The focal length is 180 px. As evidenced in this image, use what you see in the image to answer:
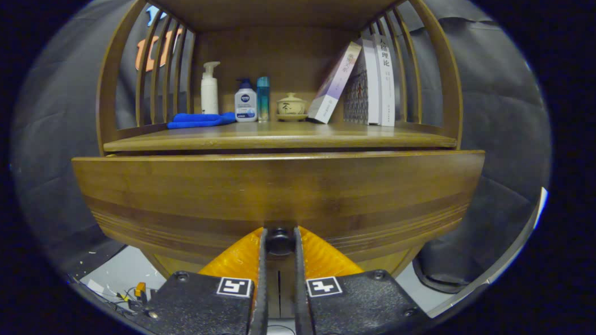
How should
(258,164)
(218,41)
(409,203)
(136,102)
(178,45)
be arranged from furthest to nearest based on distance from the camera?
(218,41) > (178,45) > (136,102) > (409,203) > (258,164)

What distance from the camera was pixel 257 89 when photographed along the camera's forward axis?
0.433 meters

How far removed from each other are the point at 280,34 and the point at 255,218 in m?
0.559

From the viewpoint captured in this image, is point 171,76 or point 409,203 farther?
point 171,76

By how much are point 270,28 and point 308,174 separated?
54.7 cm

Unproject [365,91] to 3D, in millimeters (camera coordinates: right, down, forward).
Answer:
(155, -192, 356)

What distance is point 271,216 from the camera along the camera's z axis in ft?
0.518

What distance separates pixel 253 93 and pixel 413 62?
1.320ft

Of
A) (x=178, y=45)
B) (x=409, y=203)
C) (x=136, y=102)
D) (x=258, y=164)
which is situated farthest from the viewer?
(x=178, y=45)

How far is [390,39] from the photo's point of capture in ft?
0.968

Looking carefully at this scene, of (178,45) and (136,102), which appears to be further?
(178,45)

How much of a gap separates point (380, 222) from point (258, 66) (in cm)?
51.8

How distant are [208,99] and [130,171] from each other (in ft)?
1.105

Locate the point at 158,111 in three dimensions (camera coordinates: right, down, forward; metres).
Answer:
(-0.304, -0.138, 0.294)

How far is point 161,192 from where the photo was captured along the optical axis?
0.140 meters

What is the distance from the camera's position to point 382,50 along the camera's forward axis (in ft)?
0.980

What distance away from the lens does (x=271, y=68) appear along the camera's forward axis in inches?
17.57

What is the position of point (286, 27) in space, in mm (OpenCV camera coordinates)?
(-21, -483, 391)

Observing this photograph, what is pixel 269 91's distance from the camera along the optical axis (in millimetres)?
449

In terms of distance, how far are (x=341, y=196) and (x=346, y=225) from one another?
39 millimetres

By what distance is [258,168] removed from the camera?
5.68 inches

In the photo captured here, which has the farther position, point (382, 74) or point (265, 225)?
point (382, 74)

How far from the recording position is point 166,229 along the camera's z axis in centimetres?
15.3
